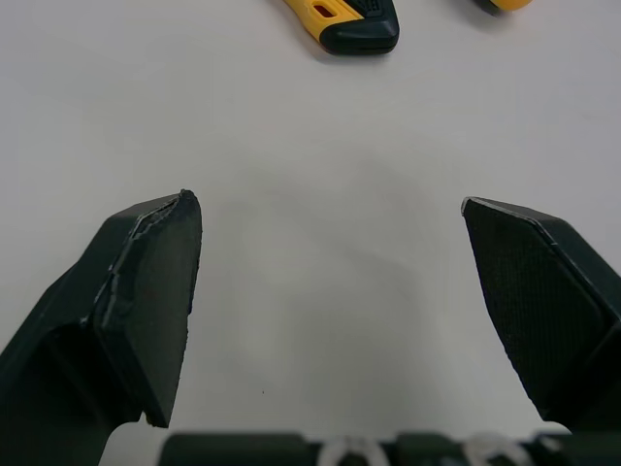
The knife at 345,20 or the spot at pixel 546,243: which one is farther away from the camera?
the knife at 345,20
How far is the spot at pixel 525,342 from me, looking through this camera?
7.2 centimetres
What's the depth to the spot at pixel 358,169?
13.8 centimetres
